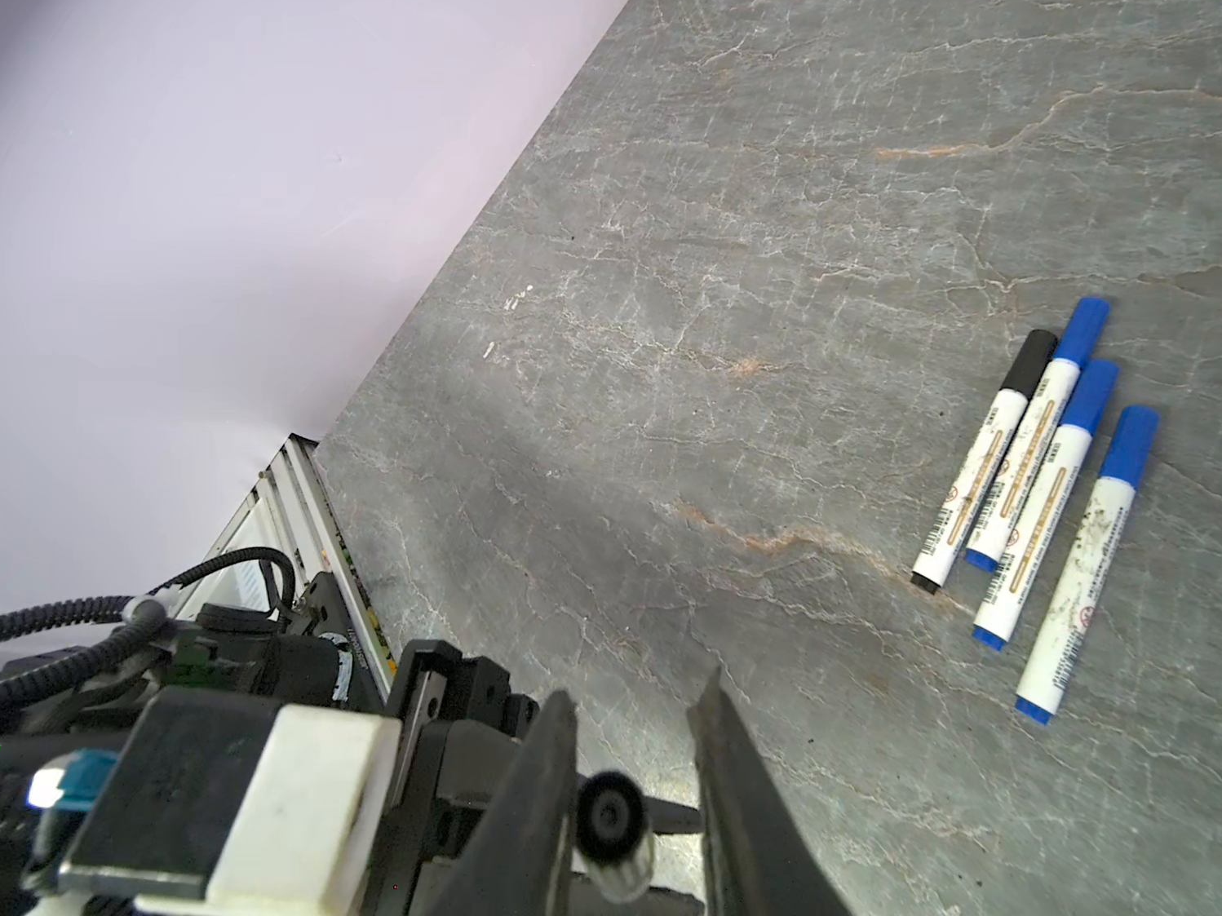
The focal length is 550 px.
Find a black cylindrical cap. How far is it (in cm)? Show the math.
Position in the image: (1037, 350)
Edges: (1016, 390), (1046, 331)
Apparent span = sqrt((1046 - 1016)^2 + (390 - 331)^2) = 66 px
Physical span: about 3.2 cm
Depth = focal length * physical span / apparent span = 550 * 3.2 / 66 = 26.7 cm
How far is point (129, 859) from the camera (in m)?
0.095
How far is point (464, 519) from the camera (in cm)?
46.5
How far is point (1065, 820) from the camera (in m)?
0.220
